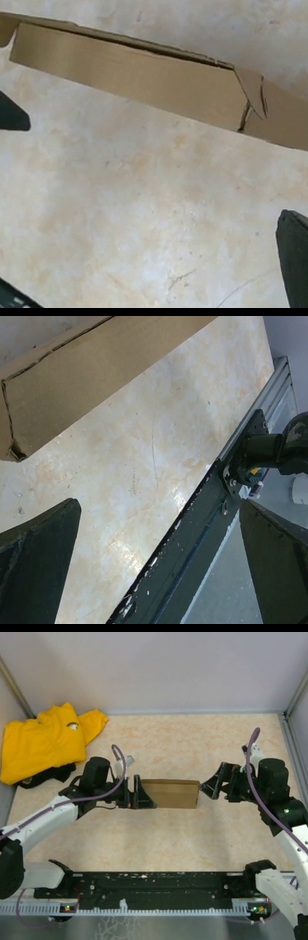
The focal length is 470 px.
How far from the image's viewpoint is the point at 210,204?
38.9 centimetres

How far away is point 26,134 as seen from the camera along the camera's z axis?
52.7cm

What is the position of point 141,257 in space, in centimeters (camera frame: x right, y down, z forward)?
(-1.1, 9.4, 42.4)

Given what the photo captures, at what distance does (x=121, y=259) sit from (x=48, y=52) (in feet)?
0.683

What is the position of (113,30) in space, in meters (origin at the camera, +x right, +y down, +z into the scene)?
(-0.041, -0.123, 0.468)

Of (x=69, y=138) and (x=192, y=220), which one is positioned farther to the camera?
(x=69, y=138)

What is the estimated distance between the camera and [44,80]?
518mm

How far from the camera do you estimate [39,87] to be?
1.713 ft

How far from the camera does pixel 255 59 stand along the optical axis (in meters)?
0.379

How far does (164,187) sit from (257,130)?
7.09 inches

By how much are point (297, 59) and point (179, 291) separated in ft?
0.694

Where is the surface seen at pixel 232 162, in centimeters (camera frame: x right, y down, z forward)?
(6.3, 0.7, 38.2)

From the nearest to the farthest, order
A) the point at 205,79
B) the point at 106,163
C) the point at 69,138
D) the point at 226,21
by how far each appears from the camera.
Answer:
the point at 205,79, the point at 226,21, the point at 106,163, the point at 69,138

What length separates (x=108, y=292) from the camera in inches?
17.37

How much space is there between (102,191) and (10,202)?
0.138 m

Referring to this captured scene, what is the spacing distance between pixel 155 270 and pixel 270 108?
0.699 ft

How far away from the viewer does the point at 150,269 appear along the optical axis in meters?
0.417

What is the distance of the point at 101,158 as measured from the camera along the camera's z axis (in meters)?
0.461

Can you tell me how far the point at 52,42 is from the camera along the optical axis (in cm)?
31.6

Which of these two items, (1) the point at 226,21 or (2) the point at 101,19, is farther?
(2) the point at 101,19

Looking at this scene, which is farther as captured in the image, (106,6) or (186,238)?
(106,6)

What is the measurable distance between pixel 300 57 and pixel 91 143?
0.217 m

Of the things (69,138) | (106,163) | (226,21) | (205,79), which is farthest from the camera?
(69,138)
